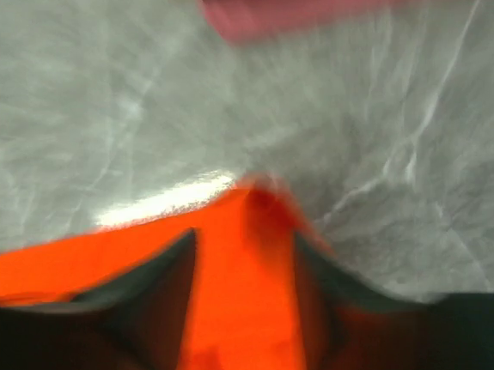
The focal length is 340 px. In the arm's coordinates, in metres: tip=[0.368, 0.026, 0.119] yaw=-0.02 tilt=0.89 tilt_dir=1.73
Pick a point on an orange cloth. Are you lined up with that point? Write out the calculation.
Orange cloth: at (241, 347)
Where the gripper would land if it went straight down: (281, 219)
Offset right in the image ≈ -0.031 m
Offset up in the image ≈ -0.100 m
Image right, in the arm's axes = (cos(yaw), sin(yaw)) = (cos(-0.02), sin(-0.02)) = (1.000, -0.020)
Image up, in the arm's axes = (-sin(yaw), cos(yaw)) = (0.020, 1.000)
Move = offset right × image right + offset up × image up = -0.031 × (1.000, -0.020) + (-0.100) × (0.020, 1.000) = (-0.033, -0.099) m
Goal = tip + move = (0.368, 0.026) + (-0.033, -0.099) = (0.335, -0.073) m
Distance to move = √((-0.033)² + (-0.099)²) = 0.104 m
Lined up (within 0.02 m)? 0.104 ≥ 0.02, so no
